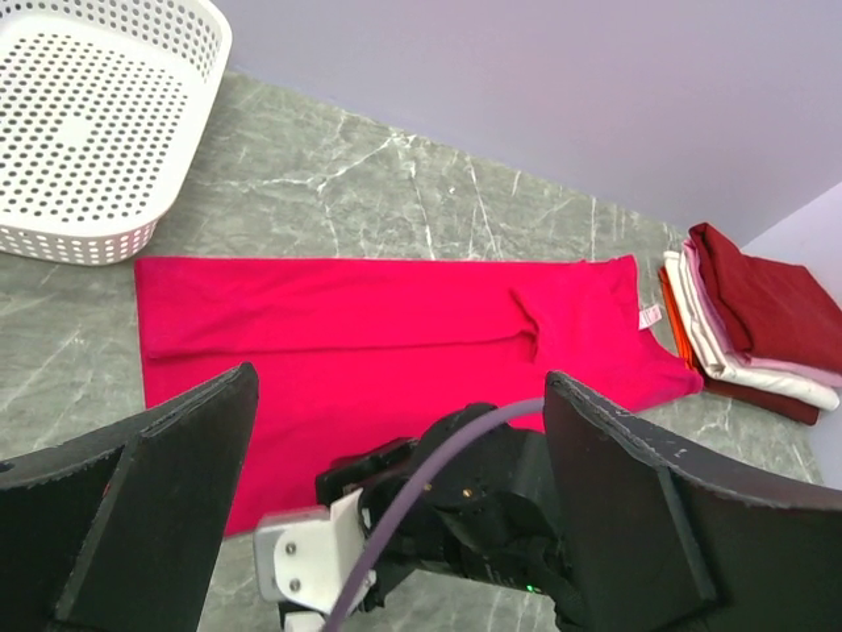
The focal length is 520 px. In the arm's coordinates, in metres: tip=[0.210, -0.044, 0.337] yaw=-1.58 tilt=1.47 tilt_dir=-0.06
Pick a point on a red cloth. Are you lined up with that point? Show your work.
Red cloth: pixel (366, 349)
Spot straight below the gripper: (235, 546)
Gap right in the picture ≈ 0.091 m
Gap up in the picture ≈ 0.196 m
Picture right, in the arm's axes = (cos(yaw), sin(yaw)) = (cos(-1.58), sin(-1.58)) = (-0.009, -1.000)
Picture up, in the arm's axes = (-sin(yaw), cos(yaw)) = (1.000, -0.009)
Move = gap right × picture right + gap up × picture up = 0.091 × (-0.009, -1.000) + 0.196 × (1.000, -0.009) = (0.195, -0.093) m
New position = tip + move = (0.210, -0.044) + (0.195, -0.093) = (0.405, -0.137) m
Length of the move = √(0.195² + (-0.093)²) = 0.216 m
Lined up (within 0.02 m)? 0.216 ≥ 0.02, so no
